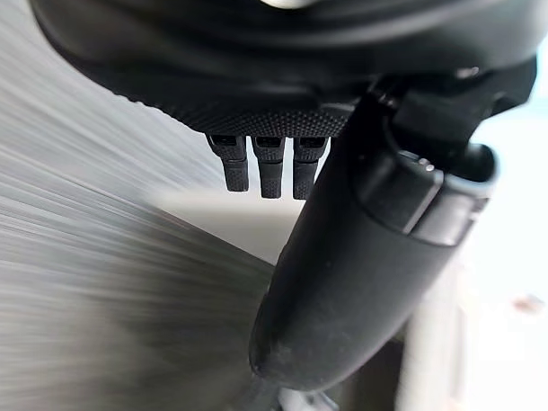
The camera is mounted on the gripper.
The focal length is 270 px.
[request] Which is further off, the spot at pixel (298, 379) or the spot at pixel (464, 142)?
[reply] The spot at pixel (298, 379)
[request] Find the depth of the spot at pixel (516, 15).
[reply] 36 mm
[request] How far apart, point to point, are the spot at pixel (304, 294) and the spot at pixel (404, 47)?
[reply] 50 mm
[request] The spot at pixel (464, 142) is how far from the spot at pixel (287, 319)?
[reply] 54 mm
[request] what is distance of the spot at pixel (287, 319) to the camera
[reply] 66 mm
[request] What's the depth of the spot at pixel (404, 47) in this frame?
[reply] 41 mm
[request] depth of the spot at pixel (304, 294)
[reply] 60 mm
